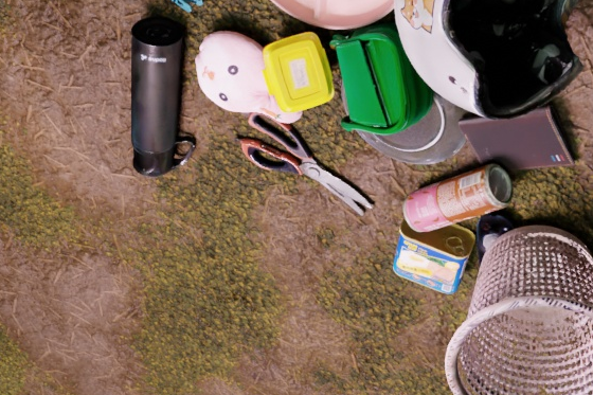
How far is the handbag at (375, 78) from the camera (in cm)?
118.2
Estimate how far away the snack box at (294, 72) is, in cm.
121.7
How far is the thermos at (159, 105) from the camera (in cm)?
136.4
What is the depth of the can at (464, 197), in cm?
125.5
